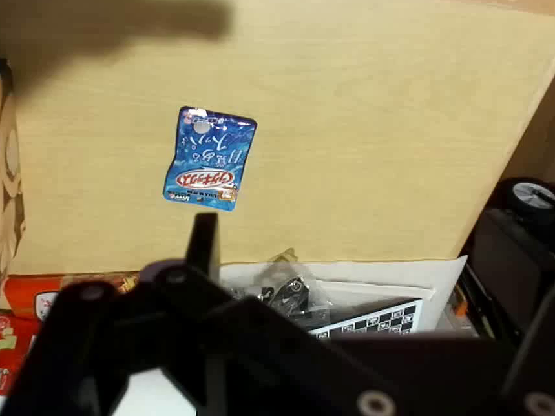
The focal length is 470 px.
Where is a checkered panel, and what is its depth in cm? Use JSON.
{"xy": [382, 320], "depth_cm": 72.6}
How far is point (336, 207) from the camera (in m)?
0.61
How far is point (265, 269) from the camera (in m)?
0.66
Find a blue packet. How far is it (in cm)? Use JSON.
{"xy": [210, 157], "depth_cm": 52.6}
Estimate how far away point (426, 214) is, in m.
0.64
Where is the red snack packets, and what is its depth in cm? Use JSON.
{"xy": [6, 345], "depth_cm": 60.0}
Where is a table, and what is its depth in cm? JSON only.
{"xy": [375, 124], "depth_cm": 54.3}
